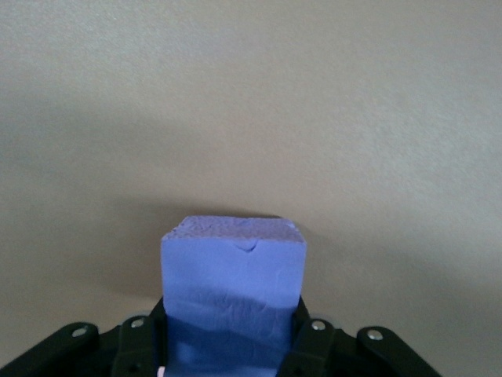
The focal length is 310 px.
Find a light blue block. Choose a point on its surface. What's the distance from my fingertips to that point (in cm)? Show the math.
Where the fingertips would meet: pixel (234, 307), depth ≈ 16.4 cm
Light blue block: pixel (232, 270), depth ≈ 12.0 cm
Ahead = object depth - fingertip depth = 12.0 - 16.4 = -4.4 cm
Right of the fingertips ≈ 0.2 cm
Down from the fingertips ≈ -3.1 cm
Total distance = √(ahead² + right² + down²) = √((-4.4)² + 0.2² + (-3.1)²) = 5.4 cm
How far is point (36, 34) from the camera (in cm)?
15.8
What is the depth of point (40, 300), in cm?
18.6
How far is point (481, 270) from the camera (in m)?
0.190
